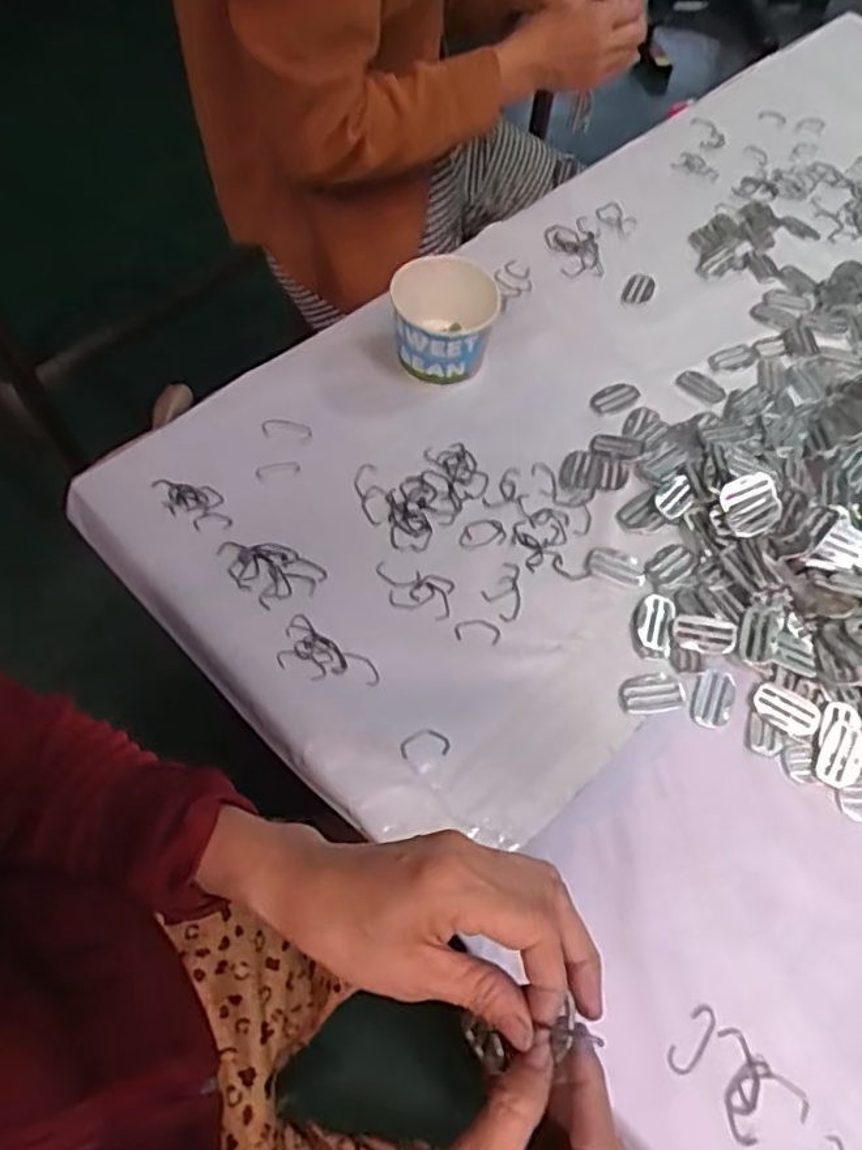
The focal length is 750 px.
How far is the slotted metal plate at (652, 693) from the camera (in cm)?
54.5
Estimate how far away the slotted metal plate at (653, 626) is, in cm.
57.2
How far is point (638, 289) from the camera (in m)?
0.750
